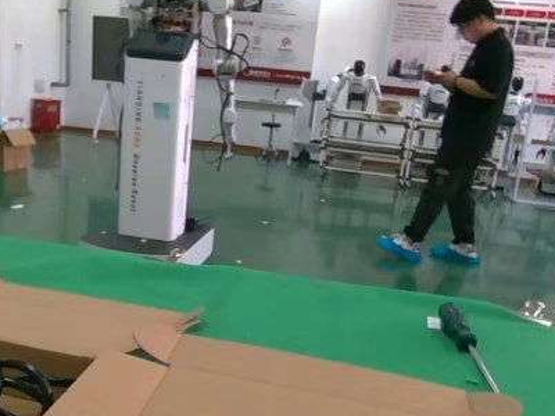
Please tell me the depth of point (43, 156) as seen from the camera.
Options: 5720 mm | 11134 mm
5720 mm

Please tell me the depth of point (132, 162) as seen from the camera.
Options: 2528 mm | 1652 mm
2528 mm

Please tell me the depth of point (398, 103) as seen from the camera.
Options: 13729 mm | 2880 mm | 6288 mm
6288 mm

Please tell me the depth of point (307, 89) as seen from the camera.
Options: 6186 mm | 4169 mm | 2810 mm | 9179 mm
6186 mm

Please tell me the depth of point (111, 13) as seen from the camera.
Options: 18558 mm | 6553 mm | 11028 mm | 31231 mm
6553 mm

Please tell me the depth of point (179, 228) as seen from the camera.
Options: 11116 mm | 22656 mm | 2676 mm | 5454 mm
2676 mm

